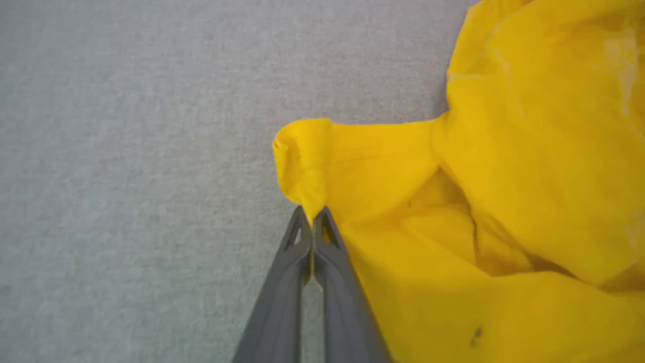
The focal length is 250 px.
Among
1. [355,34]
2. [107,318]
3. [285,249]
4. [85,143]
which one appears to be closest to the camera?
[285,249]

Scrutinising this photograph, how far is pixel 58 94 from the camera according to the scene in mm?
141

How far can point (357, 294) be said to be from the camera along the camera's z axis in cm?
6.4

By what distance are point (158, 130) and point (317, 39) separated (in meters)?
0.115

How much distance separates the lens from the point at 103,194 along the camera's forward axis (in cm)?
12.2

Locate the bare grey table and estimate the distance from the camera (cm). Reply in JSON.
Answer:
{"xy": [126, 151], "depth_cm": 13.0}

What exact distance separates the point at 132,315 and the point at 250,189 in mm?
75

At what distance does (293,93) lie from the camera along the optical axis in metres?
0.149

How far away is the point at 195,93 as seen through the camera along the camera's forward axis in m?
0.145

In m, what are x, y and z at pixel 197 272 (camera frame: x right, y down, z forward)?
(-0.057, 0.045, 0.114)

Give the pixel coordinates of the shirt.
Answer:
(504, 201)

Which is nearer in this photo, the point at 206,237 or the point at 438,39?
the point at 206,237

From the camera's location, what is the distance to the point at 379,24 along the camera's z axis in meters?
0.182

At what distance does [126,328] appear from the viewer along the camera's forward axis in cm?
10.5

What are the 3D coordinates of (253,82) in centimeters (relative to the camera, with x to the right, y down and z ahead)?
(-4.1, -5.6, 15.0)

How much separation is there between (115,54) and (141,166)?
0.086 metres

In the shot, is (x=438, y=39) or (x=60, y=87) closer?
(x=60, y=87)

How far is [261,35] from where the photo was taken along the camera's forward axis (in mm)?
166

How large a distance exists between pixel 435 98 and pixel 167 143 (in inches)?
6.32
